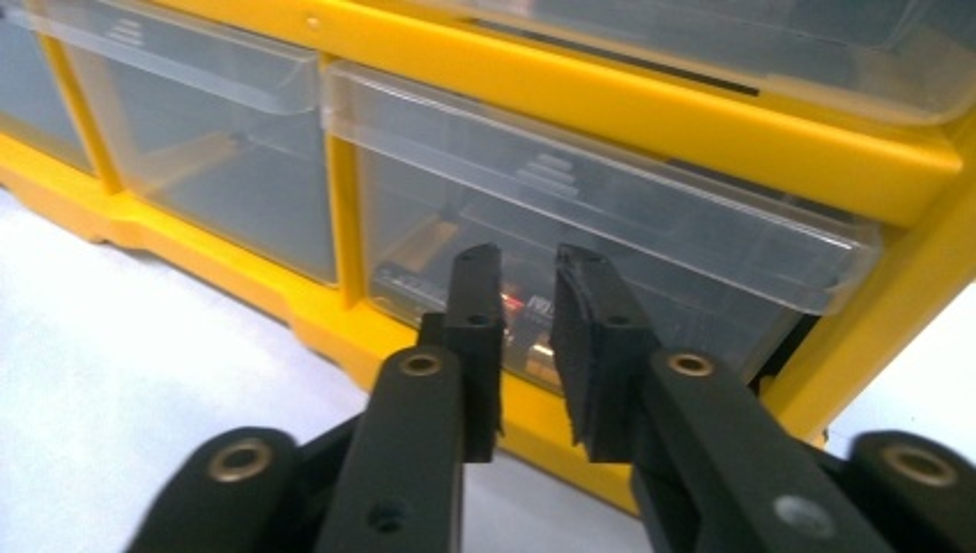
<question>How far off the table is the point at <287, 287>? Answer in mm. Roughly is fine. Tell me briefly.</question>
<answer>Its height is 26 mm.</answer>
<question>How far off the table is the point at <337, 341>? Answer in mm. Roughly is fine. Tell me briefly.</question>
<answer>Its height is 22 mm.</answer>
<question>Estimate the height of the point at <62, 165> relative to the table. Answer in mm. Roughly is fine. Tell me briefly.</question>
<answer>It's 27 mm up.</answer>
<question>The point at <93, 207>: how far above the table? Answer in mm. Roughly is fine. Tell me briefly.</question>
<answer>Its height is 25 mm.</answer>
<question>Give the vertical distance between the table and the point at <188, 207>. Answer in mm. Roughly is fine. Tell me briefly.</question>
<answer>It's 36 mm up.</answer>
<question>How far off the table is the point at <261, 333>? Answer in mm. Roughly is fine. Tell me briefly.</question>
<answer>It's 0 mm up.</answer>
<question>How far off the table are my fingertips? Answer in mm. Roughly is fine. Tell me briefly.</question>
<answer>The drop is 71 mm.</answer>
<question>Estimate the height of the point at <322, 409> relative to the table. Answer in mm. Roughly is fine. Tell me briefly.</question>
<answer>Its height is 0 mm.</answer>
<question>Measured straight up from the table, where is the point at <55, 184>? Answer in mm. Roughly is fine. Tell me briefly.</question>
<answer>Its height is 25 mm.</answer>
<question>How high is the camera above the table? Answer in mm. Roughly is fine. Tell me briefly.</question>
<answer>It's 147 mm up.</answer>
